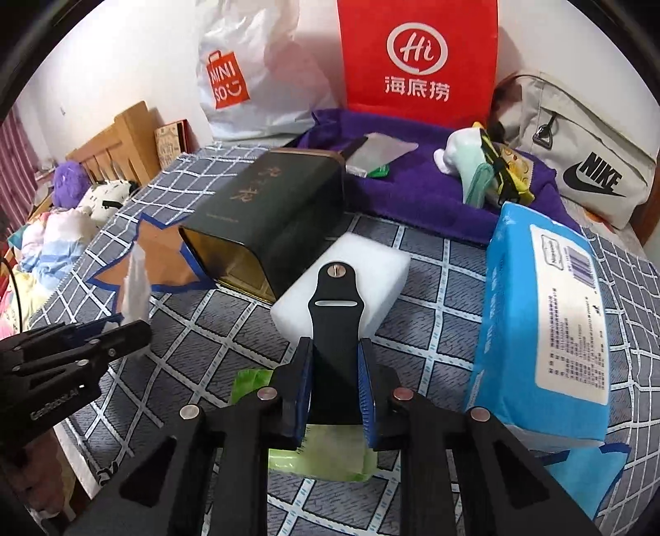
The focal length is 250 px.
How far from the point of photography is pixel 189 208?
27.0 cm

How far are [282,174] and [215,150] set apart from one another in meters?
0.296

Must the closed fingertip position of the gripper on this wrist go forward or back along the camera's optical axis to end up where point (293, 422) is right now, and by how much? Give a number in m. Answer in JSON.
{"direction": "back", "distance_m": 0.062}

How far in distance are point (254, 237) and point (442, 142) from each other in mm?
321

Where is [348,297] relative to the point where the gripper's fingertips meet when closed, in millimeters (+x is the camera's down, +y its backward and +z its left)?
(-27, -6, -6)

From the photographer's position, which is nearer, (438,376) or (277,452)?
(277,452)

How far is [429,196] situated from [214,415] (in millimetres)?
205

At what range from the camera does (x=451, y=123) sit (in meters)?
0.297

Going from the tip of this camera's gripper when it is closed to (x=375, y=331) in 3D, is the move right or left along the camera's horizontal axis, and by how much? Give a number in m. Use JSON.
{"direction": "right", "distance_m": 0.023}

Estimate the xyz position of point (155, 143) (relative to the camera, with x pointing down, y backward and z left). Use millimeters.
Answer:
(-478, -622, 626)

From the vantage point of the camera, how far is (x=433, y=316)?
0.166 metres

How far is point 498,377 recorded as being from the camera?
0.298ft

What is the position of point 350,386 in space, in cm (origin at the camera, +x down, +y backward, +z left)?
(4.7, -10.5, -0.6)

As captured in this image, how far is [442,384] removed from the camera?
0.453 feet

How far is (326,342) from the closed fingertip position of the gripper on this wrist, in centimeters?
1.4

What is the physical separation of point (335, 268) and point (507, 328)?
0.102 m

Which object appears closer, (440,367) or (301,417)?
(301,417)

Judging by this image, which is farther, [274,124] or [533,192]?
[274,124]

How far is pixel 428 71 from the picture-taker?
0.811ft

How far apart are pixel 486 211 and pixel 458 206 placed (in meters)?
0.026

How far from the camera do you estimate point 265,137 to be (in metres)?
0.379

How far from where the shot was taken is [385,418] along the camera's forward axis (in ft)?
0.225

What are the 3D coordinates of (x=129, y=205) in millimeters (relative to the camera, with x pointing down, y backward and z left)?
(-118, -289, 323)

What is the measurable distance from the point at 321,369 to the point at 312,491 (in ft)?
0.249

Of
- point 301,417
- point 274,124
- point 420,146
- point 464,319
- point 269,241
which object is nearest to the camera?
point 301,417

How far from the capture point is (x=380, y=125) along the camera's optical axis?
0.331 m

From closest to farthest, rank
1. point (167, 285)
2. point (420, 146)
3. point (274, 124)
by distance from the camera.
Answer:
1. point (167, 285)
2. point (420, 146)
3. point (274, 124)
